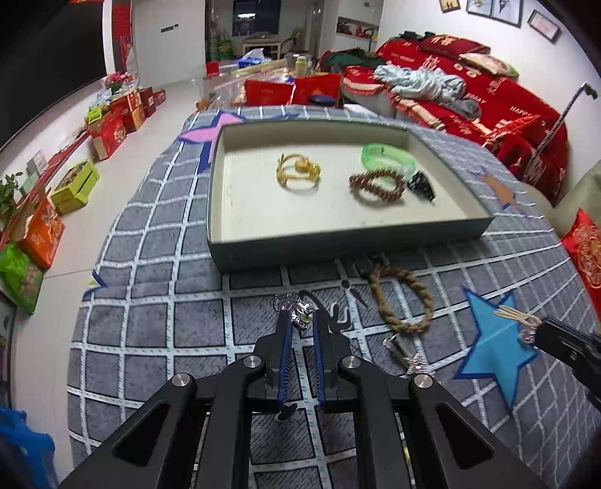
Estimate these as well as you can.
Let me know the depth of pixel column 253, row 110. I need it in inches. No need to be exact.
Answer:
approx. 15 in
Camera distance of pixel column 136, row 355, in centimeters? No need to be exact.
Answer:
approx. 12 cm
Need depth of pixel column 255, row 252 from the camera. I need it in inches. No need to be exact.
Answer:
approx. 6 in
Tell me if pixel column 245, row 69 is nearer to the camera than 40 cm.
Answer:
no
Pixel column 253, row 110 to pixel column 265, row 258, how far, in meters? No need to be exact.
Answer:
approx. 0.37 m
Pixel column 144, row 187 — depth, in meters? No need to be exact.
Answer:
approx. 0.22 m
